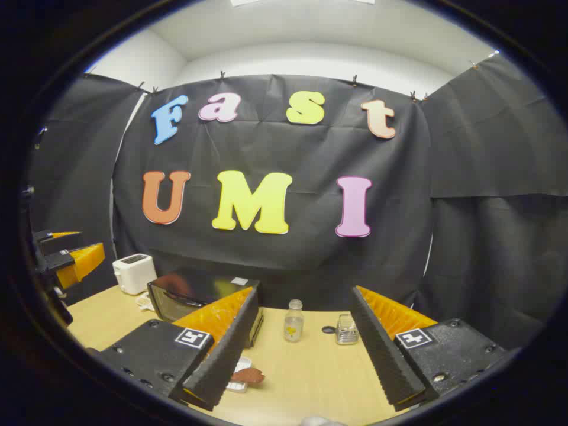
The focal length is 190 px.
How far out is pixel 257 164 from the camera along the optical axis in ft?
2.83

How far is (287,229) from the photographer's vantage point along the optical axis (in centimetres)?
84.5

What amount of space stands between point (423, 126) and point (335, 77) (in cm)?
61.9

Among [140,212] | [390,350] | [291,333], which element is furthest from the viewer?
[140,212]

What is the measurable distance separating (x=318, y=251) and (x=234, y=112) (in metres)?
0.90

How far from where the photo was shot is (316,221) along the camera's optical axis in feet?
2.72

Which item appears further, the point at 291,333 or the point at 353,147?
the point at 353,147

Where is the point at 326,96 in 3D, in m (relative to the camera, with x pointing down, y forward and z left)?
(-0.730, 0.830, -0.215)

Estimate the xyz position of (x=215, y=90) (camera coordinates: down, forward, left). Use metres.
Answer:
(-0.823, 0.845, 0.429)

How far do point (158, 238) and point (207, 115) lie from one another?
0.80 meters

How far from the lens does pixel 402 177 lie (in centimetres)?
78.8

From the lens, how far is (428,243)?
751 mm

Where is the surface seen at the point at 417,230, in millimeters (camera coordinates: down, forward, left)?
(95, 764, -657)

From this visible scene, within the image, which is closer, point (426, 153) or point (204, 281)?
point (204, 281)

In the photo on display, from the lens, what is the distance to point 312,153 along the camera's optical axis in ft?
2.77

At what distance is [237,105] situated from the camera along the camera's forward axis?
84.3 cm

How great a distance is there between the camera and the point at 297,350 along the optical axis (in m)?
0.46

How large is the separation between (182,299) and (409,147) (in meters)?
1.22

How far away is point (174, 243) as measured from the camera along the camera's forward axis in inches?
34.37

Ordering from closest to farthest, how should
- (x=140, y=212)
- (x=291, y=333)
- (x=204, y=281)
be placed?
1. (x=291, y=333)
2. (x=204, y=281)
3. (x=140, y=212)

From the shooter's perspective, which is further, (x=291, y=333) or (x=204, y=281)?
(x=204, y=281)

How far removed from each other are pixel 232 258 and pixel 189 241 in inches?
9.83

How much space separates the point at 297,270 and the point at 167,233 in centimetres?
71.4
